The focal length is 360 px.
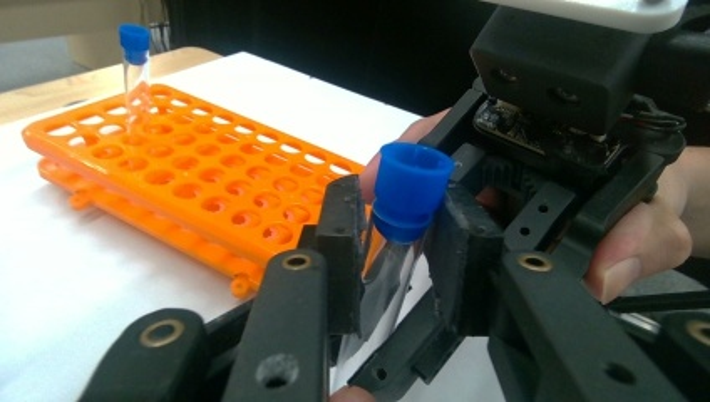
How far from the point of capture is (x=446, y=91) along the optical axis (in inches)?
41.15

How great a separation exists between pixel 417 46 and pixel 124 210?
0.955 meters

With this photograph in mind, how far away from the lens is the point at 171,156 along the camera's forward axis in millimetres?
255

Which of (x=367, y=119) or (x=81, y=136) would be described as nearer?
(x=81, y=136)

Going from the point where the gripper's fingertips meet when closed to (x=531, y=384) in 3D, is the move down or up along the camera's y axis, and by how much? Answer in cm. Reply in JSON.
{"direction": "down", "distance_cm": 2.9}

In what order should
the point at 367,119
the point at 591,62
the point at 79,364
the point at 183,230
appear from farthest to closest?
the point at 367,119 > the point at 183,230 > the point at 79,364 > the point at 591,62

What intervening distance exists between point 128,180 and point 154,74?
1.120 feet

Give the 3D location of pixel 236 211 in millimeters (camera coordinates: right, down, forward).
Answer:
(-73, 7, 225)

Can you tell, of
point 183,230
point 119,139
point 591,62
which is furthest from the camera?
point 119,139

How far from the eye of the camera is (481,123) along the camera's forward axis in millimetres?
138

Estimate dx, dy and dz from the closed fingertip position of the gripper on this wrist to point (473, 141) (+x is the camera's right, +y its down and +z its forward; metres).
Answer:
(0.038, -0.026, 0.037)

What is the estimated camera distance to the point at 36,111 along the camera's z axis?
1.255 feet

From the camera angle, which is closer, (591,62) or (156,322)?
(156,322)

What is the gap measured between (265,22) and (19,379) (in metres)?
1.300

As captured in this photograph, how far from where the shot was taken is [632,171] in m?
0.113

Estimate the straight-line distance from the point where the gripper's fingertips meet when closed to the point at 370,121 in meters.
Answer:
0.369

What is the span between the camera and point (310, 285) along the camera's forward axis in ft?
0.211

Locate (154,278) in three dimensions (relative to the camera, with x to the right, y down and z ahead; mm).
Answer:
(-129, 50, 234)

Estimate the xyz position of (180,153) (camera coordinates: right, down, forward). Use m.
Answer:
(-0.125, -0.034, 0.259)

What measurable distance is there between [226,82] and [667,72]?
472mm

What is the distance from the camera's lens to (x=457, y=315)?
79mm

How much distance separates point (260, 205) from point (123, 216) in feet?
0.315

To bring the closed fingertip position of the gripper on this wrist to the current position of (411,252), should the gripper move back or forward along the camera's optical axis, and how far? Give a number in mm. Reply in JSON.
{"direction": "back", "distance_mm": 19}

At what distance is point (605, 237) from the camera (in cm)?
11.2

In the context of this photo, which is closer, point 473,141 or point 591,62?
point 591,62

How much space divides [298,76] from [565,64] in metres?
0.484

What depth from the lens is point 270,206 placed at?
0.239m
